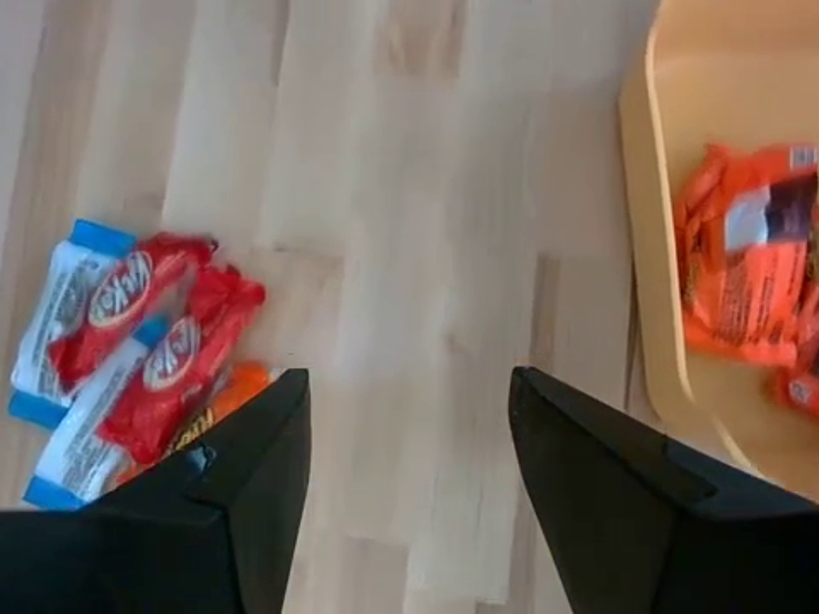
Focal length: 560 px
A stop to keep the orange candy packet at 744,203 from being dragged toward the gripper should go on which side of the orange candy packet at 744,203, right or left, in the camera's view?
left

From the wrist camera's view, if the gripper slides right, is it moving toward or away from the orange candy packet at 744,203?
toward

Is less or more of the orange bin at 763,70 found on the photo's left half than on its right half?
less

